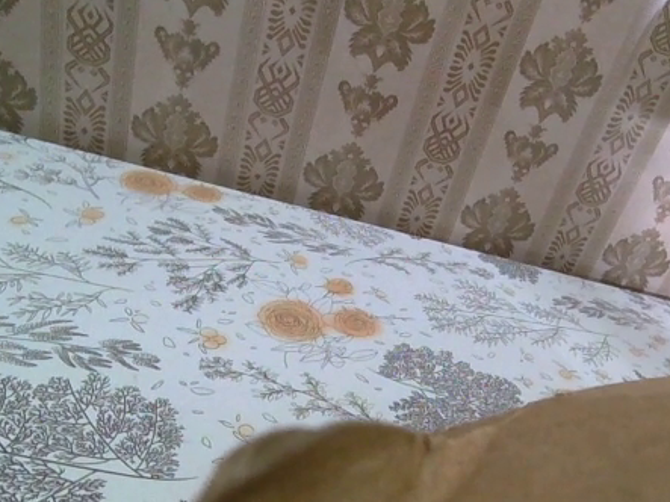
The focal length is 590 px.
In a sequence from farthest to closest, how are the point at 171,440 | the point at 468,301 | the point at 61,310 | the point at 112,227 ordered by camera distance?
the point at 468,301, the point at 112,227, the point at 61,310, the point at 171,440

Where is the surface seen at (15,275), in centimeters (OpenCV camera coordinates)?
(-17.4, 1.4, 34.1)

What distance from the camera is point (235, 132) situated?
493 millimetres

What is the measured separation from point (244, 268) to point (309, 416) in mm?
132

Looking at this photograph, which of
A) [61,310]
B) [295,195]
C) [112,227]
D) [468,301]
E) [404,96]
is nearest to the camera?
[61,310]

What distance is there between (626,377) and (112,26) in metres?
0.46

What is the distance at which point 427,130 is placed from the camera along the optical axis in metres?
0.48

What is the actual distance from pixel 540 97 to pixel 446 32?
3.64 inches

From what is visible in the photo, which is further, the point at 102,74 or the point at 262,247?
the point at 102,74

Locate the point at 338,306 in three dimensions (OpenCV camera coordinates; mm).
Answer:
(3, 36, 389)

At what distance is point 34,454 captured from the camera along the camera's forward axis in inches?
9.79

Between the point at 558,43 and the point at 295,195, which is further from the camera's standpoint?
the point at 295,195

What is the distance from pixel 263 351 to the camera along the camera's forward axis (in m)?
0.33

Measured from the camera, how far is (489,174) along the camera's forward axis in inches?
19.51

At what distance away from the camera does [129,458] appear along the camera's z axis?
256 millimetres

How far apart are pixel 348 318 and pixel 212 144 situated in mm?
207

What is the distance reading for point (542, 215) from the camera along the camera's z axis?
0.51 m

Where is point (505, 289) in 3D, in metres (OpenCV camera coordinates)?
(0.138, 0.031, 0.464)

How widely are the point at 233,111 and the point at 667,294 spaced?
43.6cm

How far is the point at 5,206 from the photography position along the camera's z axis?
15.59 inches

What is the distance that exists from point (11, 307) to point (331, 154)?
0.27m

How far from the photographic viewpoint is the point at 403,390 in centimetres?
33.3
